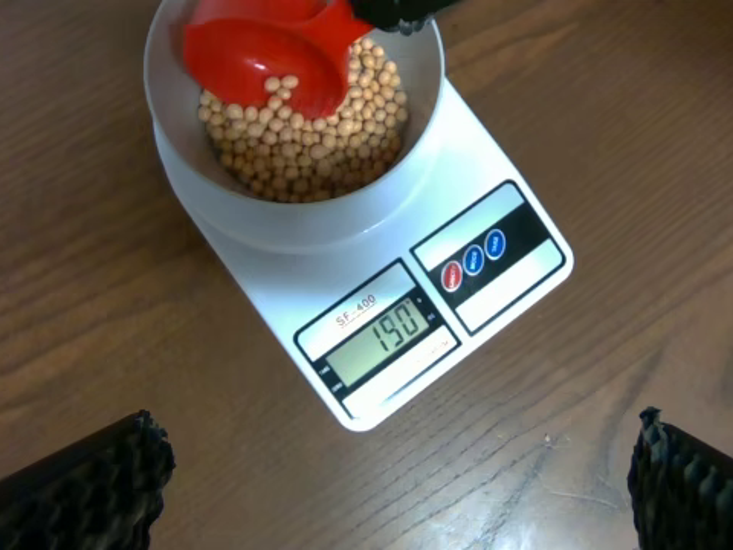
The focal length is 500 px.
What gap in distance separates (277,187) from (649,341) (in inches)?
8.57

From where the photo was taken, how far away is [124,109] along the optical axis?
28.5 cm

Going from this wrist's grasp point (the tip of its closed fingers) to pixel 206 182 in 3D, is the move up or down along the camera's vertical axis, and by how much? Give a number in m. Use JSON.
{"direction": "up", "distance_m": 0.069}

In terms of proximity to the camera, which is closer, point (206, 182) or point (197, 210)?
point (206, 182)

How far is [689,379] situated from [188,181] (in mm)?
278

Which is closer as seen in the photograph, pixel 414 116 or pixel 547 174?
pixel 414 116

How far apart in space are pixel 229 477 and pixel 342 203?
0.498ft

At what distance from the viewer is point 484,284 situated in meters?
0.25

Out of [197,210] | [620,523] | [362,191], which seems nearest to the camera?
[362,191]

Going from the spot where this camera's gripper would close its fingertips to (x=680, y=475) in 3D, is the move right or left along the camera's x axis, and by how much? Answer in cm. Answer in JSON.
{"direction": "right", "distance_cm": 4.7}

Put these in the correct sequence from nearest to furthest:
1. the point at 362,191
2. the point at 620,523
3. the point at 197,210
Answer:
1. the point at 362,191
2. the point at 197,210
3. the point at 620,523

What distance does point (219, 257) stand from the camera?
0.27 metres

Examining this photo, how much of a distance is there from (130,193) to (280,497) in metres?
0.18

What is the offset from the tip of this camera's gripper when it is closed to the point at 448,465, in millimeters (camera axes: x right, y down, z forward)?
(37, 66, 163)

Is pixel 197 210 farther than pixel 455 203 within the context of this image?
No

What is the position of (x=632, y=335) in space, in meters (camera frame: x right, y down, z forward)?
(0.150, 0.034, 0.268)

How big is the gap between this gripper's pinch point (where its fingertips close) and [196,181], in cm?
15.2

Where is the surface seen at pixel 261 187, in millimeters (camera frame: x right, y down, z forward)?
(-47, -40, 230)

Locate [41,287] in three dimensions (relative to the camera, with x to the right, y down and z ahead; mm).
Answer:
(-169, 7, 271)

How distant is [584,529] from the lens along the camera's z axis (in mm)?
253

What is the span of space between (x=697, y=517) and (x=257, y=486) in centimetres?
22.3

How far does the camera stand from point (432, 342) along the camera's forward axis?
0.25 m

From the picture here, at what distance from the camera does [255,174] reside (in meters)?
0.23

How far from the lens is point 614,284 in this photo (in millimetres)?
272

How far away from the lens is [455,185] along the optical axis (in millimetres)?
256

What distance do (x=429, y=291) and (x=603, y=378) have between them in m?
0.11

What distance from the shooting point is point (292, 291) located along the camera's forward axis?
0.25m
